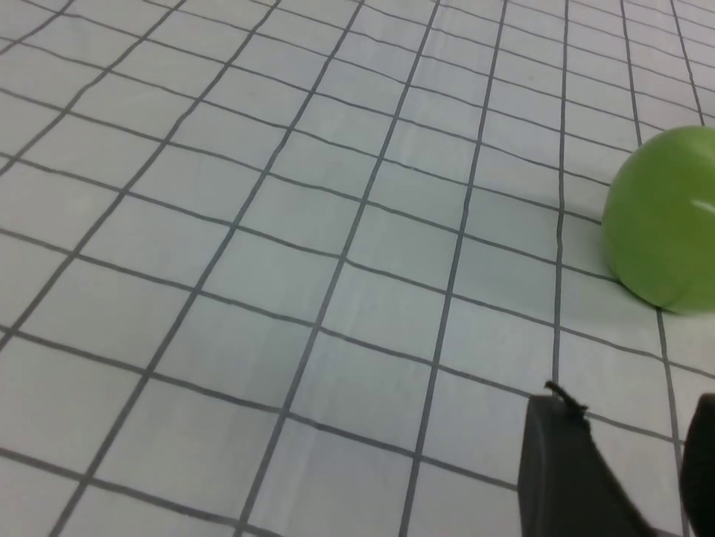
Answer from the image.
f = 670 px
The estimated distance from the surface at <425, 282> to the surface at <456, 258> is twenty-four millimetres.
The picture puts the surface at <615, 183> at a depth of three hundred three millimetres.
Measured from the camera, the closer of the surface at <242, 372> and the surface at <456, 258> is the surface at <242, 372>.
The estimated depth of the surface at <351, 206> from the camera is three hundred thirteen millimetres.
